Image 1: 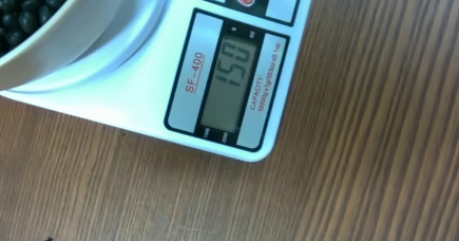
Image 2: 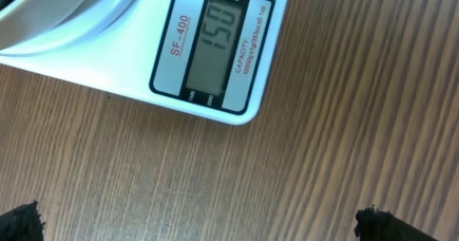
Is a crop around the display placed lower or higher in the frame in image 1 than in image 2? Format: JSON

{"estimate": "lower"}

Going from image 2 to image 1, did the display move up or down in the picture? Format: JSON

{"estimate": "down"}

